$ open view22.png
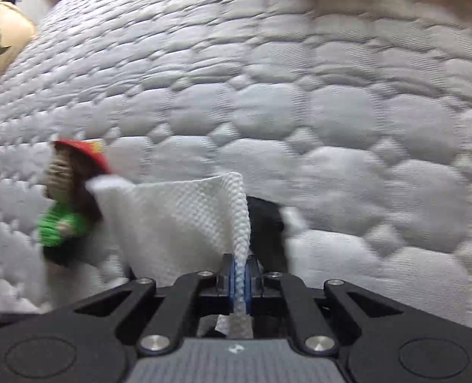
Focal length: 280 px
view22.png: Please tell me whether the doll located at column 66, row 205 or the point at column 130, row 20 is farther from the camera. the point at column 130, row 20
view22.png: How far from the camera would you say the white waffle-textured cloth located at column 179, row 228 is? 13.7 centimetres
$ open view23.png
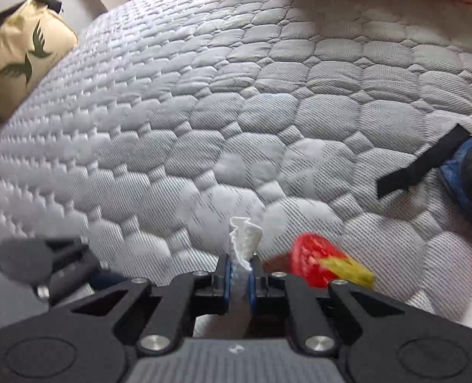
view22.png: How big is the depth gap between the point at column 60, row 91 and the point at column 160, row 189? 28.5 centimetres
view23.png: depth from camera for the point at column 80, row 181 37.8 centimetres
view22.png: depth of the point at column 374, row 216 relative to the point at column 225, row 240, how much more 4.4 centimetres
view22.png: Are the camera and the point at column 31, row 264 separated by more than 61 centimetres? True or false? false
